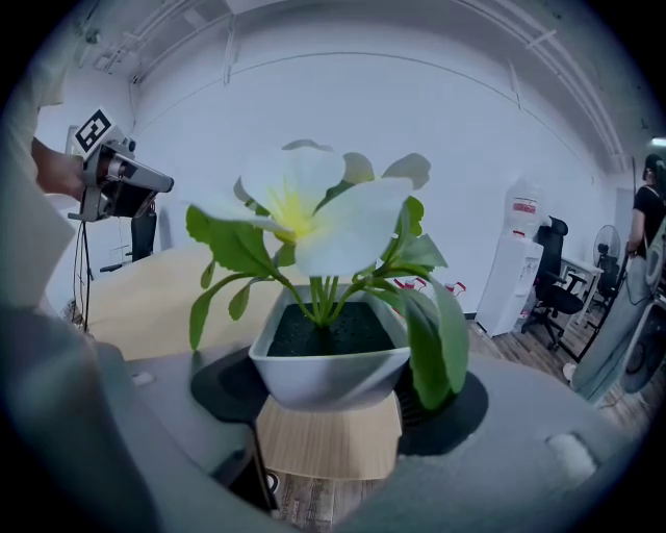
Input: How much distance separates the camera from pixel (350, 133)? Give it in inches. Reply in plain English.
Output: From the viewpoint of this photo, pixel (350, 133) is 31.7 in away.
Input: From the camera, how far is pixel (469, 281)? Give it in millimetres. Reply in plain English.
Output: From where the picture was taken, pixel (469, 281) is about 1054 mm away.
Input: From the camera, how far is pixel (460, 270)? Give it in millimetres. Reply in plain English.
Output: The depth of pixel (460, 270) is 1031 mm.
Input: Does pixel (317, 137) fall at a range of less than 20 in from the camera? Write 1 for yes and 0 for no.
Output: 0
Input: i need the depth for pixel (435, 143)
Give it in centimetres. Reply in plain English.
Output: Measured from the camera, pixel (435, 143) is 76.4 cm away.
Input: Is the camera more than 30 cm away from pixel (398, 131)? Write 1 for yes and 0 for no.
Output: 1
